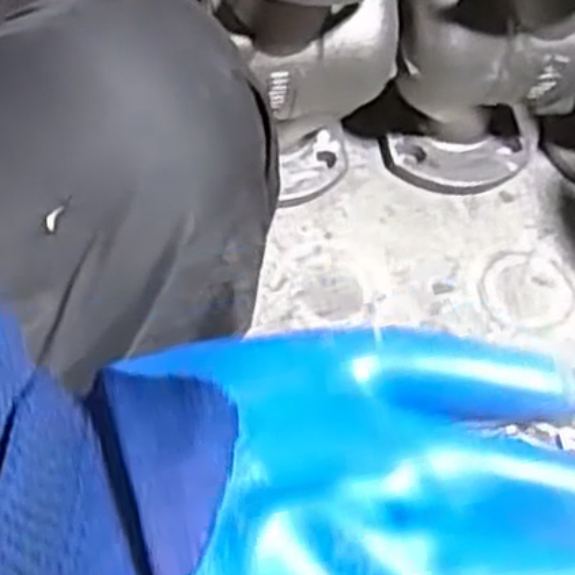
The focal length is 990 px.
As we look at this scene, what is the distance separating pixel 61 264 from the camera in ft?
0.990

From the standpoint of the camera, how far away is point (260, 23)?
2.256ft

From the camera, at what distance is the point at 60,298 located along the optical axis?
0.997 feet

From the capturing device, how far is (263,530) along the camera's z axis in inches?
7.83

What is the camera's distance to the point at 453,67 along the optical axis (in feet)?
2.474

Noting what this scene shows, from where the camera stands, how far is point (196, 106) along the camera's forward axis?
309 millimetres

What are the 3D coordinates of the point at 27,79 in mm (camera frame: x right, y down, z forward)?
(-81, -65, 298)

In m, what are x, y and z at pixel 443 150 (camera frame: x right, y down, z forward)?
(0.135, -0.122, 0.888)

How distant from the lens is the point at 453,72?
2.489 ft

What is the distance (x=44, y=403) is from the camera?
230 mm

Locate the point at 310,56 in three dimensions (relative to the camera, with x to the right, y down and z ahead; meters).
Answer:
(0.016, -0.168, 0.716)

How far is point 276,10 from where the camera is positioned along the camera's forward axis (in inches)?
26.82
